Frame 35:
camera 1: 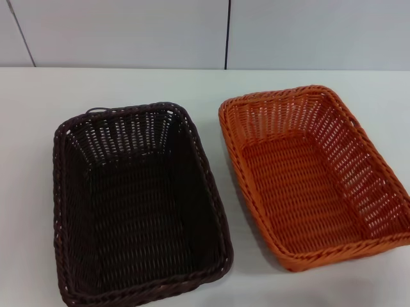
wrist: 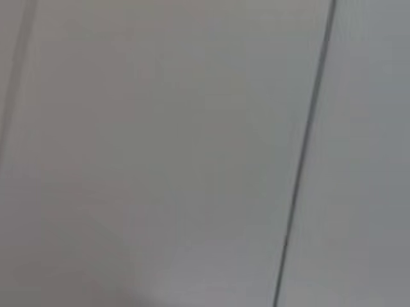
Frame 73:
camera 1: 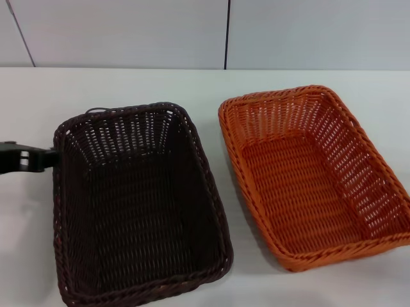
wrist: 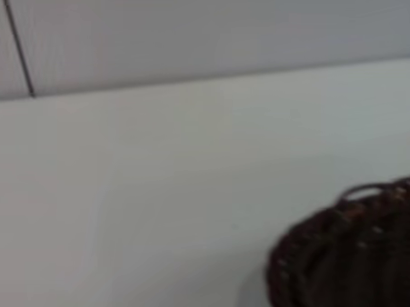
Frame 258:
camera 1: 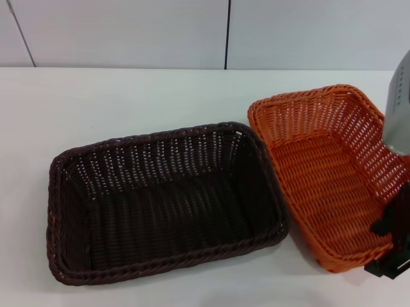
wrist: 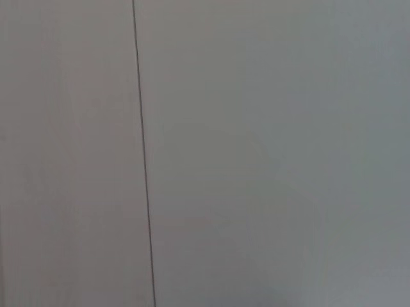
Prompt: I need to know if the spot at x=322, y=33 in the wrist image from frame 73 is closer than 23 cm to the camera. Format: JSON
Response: {"result": false}

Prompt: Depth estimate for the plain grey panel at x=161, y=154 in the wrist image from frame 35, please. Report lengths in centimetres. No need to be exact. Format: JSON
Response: {"result_cm": 52}

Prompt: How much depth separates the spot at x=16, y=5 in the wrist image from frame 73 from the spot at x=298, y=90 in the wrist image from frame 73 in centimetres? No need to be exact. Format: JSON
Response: {"result_cm": 8}

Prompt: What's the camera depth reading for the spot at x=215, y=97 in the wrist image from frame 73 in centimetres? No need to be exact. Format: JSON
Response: {"result_cm": 52}

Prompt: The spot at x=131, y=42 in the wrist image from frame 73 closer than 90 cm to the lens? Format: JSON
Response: {"result": true}

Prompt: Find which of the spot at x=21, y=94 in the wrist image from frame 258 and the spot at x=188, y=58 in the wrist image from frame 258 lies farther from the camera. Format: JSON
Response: {"result": "spot at x=21, y=94 in the wrist image from frame 258"}

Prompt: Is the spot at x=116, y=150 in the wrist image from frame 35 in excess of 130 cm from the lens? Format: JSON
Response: {"result": false}

